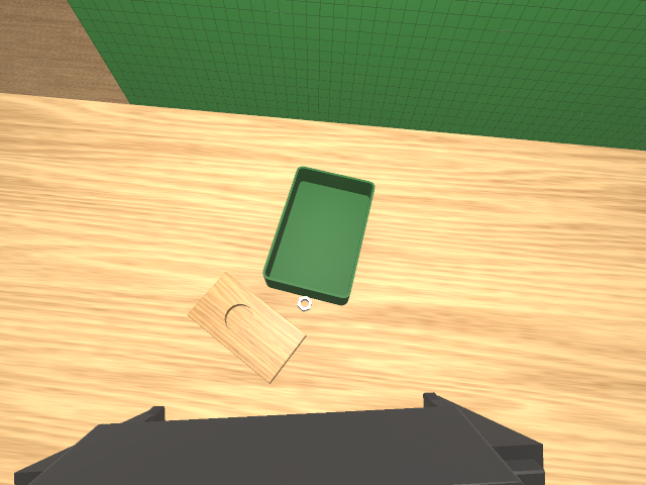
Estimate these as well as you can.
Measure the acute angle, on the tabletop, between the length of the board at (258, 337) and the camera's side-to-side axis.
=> 37°
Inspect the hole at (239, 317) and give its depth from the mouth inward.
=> 0.3 inches
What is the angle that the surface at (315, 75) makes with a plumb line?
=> 0°
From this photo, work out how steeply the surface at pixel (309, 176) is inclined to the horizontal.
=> 90°
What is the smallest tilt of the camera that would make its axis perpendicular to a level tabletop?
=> 23°
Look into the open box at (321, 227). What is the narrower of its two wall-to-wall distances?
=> 3.2 inches
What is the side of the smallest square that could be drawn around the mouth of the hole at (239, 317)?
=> 1.1 inches
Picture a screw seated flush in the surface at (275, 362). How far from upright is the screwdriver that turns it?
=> 0°
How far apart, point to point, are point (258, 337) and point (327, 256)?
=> 4.2 inches
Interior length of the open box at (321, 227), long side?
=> 4.9 inches
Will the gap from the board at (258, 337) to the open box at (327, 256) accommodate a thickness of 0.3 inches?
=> Yep
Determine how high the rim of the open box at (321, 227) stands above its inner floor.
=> 1.0 inches
